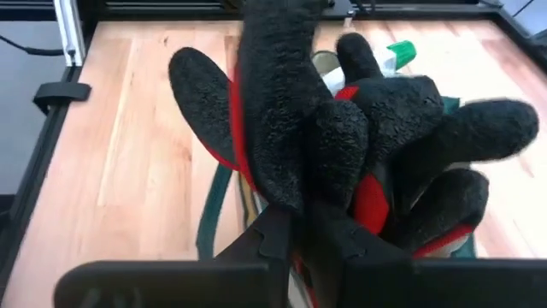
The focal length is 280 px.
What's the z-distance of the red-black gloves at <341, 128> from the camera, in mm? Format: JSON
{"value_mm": 91}

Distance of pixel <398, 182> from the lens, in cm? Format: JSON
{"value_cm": 11.2}

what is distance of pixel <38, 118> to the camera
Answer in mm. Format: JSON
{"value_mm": 323}

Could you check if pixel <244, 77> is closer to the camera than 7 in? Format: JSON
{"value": true}

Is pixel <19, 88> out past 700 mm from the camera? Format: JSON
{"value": false}

